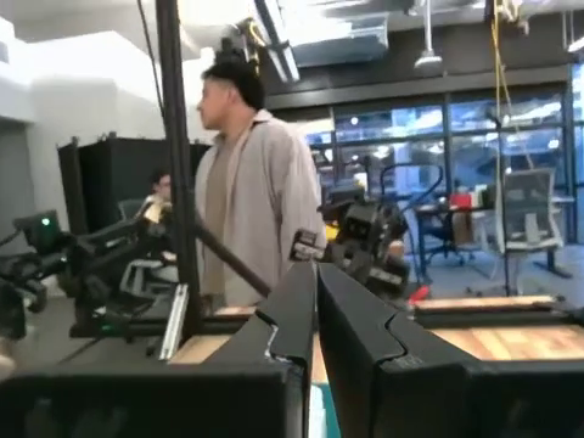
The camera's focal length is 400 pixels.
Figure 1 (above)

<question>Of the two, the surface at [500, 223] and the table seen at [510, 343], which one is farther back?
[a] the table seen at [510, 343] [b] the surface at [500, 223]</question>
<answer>[b]</answer>
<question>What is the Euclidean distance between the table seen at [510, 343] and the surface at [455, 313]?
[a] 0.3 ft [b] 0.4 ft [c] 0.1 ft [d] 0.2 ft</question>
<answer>[b]</answer>
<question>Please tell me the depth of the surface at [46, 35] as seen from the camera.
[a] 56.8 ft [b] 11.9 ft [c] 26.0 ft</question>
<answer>[b]</answer>
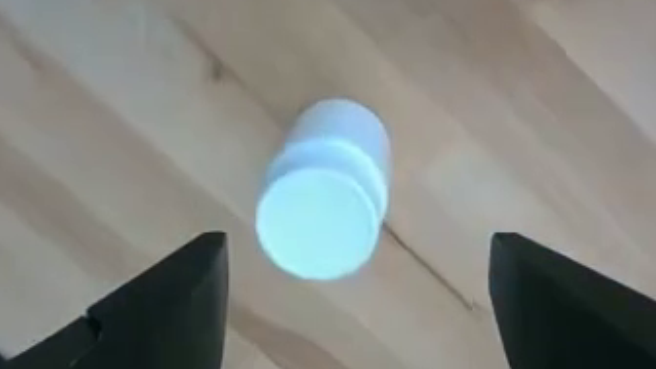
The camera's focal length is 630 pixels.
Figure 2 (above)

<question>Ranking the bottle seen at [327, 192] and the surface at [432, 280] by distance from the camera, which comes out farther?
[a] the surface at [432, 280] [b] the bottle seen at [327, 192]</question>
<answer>[a]</answer>
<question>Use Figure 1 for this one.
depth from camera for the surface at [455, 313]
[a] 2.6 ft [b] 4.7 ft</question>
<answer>[a]</answer>
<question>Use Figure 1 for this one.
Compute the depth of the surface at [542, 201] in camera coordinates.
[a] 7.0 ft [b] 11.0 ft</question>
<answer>[b]</answer>
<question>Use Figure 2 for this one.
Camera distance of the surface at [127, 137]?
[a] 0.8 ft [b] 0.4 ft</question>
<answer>[a]</answer>
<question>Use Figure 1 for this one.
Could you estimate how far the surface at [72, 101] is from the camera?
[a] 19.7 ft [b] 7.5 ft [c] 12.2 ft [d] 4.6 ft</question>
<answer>[c]</answer>
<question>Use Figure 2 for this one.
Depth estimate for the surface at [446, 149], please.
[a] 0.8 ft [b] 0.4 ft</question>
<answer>[a]</answer>
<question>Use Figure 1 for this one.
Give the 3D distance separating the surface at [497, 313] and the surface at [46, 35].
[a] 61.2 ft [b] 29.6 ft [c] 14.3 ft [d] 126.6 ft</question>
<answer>[c]</answer>
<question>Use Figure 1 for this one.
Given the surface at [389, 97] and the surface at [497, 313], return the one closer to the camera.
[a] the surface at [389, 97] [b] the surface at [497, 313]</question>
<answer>[b]</answer>
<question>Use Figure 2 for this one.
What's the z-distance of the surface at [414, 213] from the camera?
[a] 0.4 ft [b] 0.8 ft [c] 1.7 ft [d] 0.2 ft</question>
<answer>[b]</answer>
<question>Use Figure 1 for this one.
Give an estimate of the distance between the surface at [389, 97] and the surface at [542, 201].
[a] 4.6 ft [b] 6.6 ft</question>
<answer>[b]</answer>
